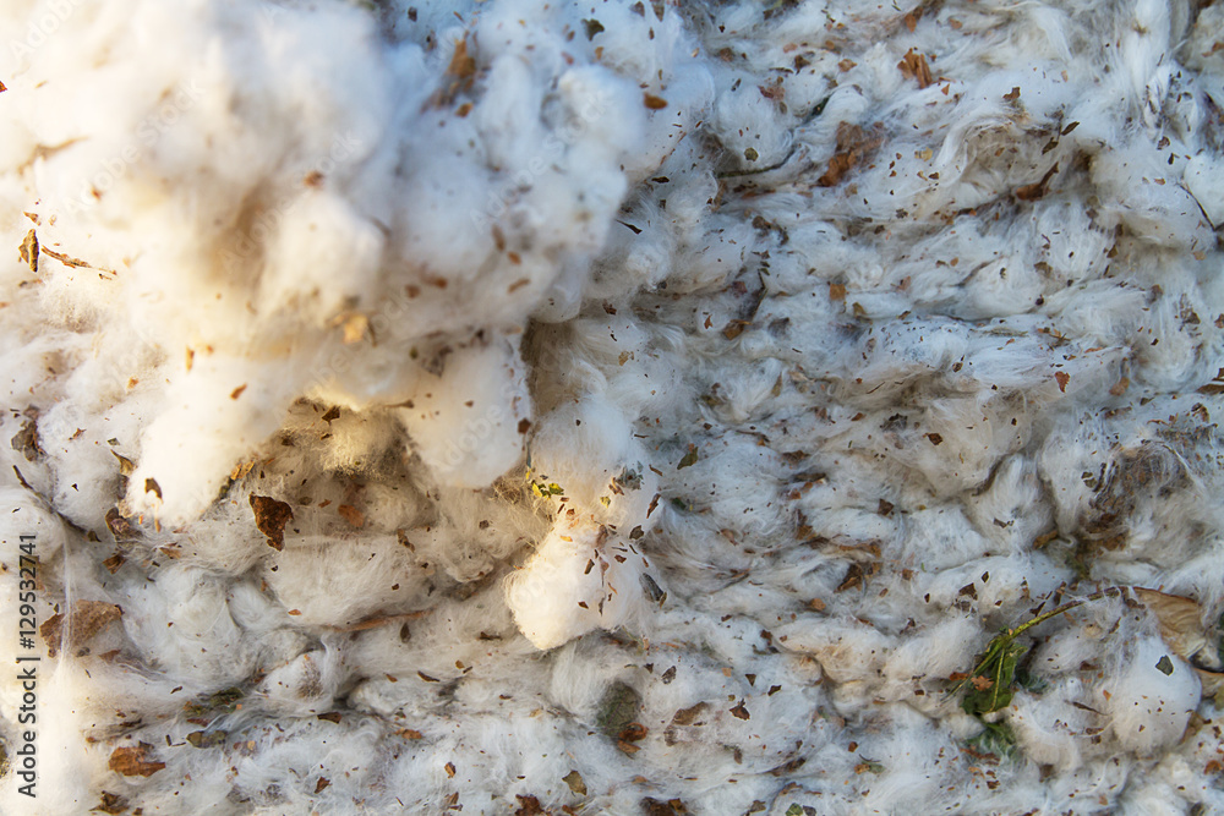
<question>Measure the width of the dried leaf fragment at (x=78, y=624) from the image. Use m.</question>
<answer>0.015 m</answer>
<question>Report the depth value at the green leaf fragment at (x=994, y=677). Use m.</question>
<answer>0.434 m</answer>
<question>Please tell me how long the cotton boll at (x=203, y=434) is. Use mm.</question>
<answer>58 mm</answer>
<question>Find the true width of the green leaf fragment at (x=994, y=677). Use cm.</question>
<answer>1.7 cm</answer>
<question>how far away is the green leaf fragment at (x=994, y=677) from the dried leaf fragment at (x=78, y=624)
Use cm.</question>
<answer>33.8 cm</answer>
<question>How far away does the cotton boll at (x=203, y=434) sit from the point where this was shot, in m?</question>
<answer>0.332 m</answer>
